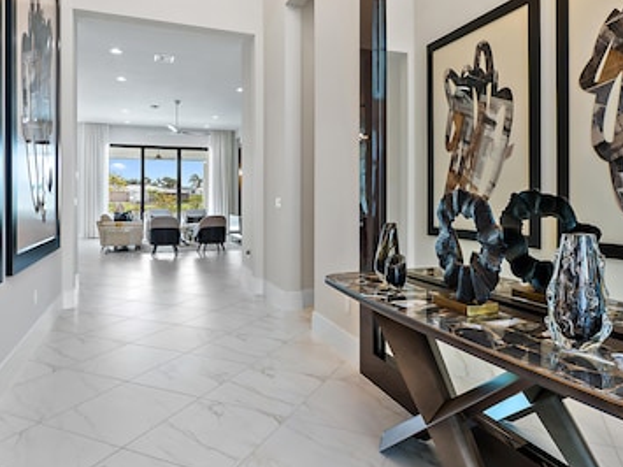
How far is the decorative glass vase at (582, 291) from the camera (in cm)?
127.6
